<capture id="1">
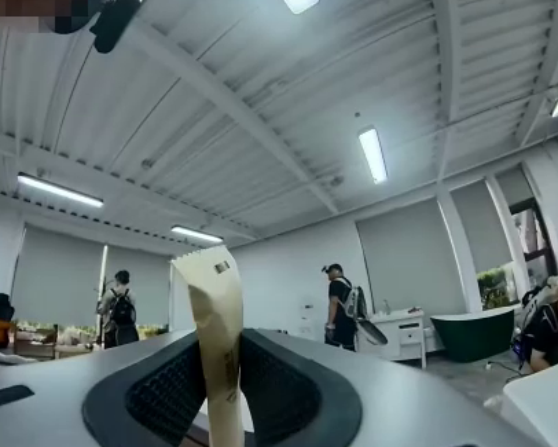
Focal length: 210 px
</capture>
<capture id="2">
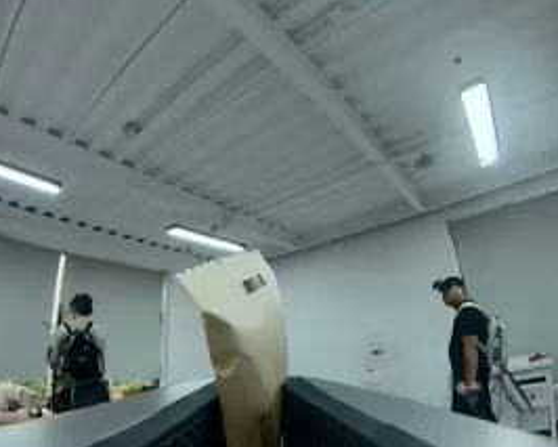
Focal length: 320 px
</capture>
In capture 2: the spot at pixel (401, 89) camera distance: 2.21 metres
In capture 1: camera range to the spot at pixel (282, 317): 4.27 metres
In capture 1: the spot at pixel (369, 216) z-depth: 4.05 metres
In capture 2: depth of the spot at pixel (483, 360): 2.03 metres
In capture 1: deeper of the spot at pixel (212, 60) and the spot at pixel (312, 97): The spot at pixel (312, 97)
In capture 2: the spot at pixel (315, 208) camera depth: 4.07 metres
